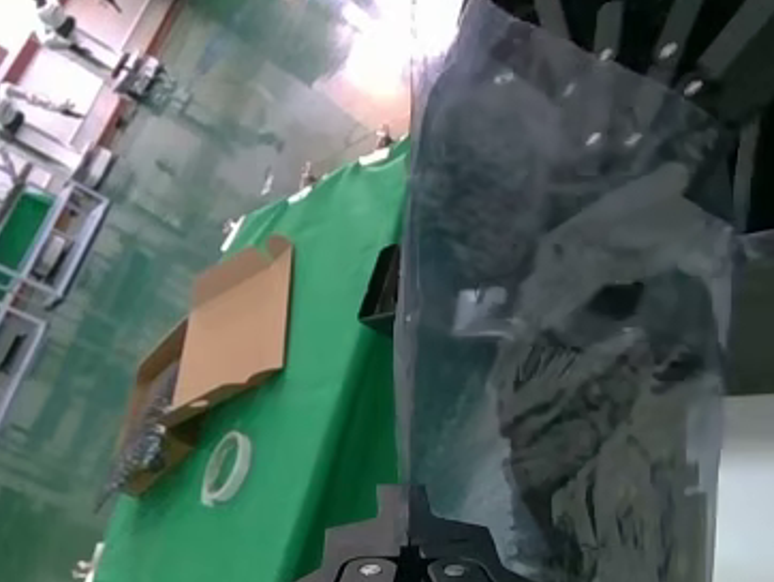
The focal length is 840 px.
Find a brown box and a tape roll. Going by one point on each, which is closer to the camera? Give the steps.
Brown box: at (227, 347), depth ≈ 116.9 cm
Tape roll: at (217, 488), depth ≈ 104.6 cm
Comparison: 104.6 < 116.9
Closer: tape roll
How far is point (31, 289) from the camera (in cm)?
634.3
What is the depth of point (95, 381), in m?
4.832
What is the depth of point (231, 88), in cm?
549.3
